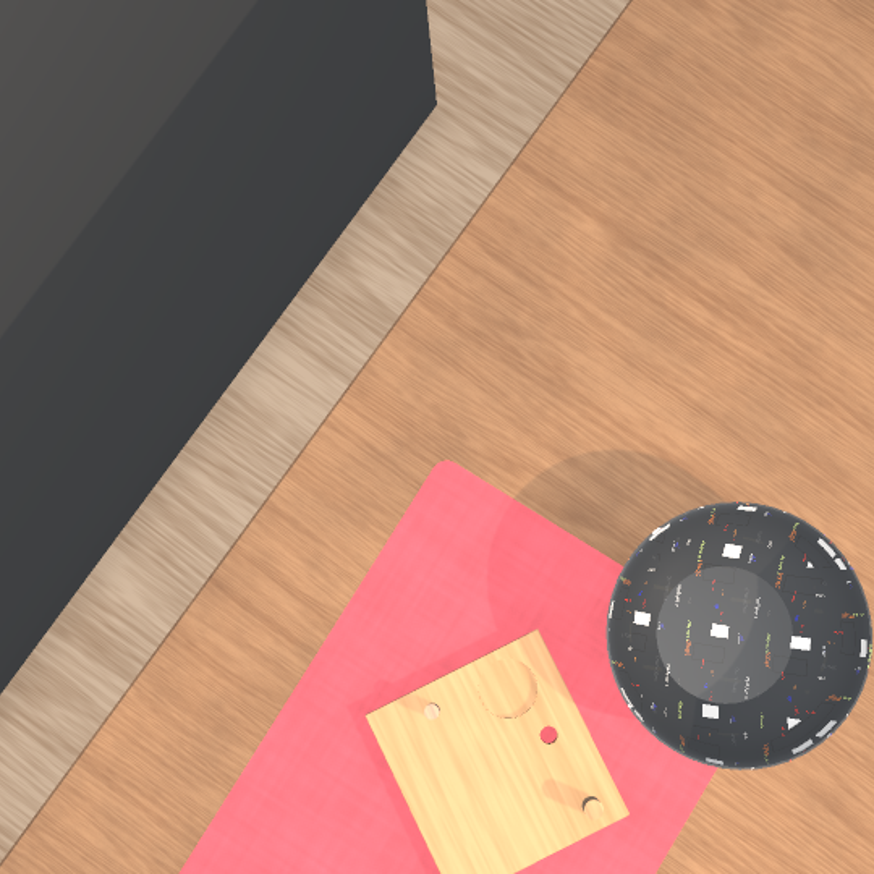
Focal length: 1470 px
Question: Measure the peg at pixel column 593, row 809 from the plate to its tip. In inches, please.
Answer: 0.9 inches

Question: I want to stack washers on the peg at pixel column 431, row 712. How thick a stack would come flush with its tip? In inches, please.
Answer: 0.7 inches

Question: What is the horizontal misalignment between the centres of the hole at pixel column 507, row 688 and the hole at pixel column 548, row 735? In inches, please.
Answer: 1.5 inches

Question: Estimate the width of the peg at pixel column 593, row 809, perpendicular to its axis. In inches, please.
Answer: 0.5 inches

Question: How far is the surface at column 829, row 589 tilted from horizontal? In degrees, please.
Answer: 56 degrees

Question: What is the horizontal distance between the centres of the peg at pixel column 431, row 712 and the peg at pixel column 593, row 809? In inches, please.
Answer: 4.5 inches

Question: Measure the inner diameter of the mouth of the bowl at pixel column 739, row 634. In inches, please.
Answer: 6.1 inches

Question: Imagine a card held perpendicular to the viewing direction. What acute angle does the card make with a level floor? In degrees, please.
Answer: 8 degrees

